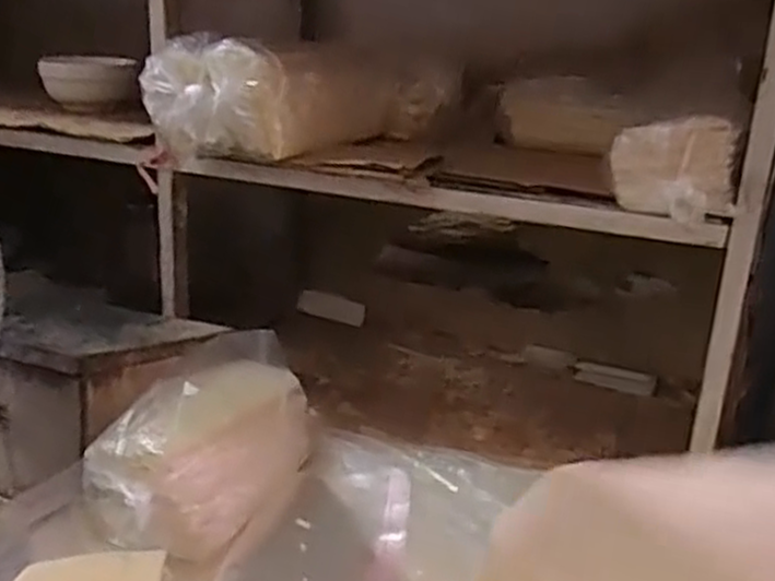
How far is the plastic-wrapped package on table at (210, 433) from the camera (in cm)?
97.5
